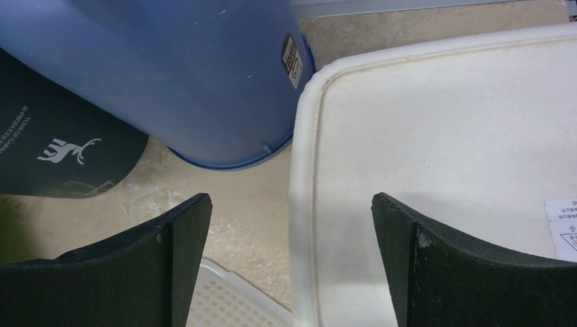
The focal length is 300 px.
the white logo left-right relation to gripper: Left
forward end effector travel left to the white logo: 12.6cm
